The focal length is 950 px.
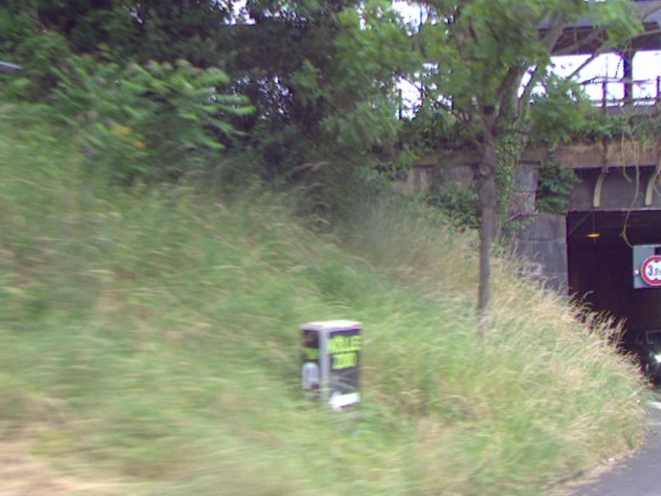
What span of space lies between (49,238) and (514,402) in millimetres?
4891

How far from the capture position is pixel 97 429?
217 inches

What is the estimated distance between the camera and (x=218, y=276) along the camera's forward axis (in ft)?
31.6

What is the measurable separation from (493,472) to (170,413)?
2.64 metres

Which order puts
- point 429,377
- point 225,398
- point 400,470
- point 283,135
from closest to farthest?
point 225,398 → point 400,470 → point 429,377 → point 283,135

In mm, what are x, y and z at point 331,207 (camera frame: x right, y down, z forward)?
(-22, -572, 14469)

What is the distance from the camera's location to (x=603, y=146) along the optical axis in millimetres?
22617

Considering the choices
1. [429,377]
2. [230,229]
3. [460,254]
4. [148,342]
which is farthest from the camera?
[460,254]

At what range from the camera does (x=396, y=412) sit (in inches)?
367

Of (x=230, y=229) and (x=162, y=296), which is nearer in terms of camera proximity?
(x=162, y=296)

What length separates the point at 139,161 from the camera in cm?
1113

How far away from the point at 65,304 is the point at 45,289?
47cm

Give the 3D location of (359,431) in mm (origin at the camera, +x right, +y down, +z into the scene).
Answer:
(220, 1423, 7608)

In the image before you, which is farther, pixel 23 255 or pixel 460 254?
pixel 460 254

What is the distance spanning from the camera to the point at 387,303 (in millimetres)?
11817

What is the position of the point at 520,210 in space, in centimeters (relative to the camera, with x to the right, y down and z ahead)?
(421, -77, 2238)

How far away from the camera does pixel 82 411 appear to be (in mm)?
5658

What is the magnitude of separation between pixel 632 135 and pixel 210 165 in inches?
479

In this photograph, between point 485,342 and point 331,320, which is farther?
point 485,342

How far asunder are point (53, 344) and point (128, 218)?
13.5ft

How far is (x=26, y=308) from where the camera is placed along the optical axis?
7.08 metres

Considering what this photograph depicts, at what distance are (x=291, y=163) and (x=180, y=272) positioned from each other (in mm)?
5450

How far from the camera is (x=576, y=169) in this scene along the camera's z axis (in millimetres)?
22575
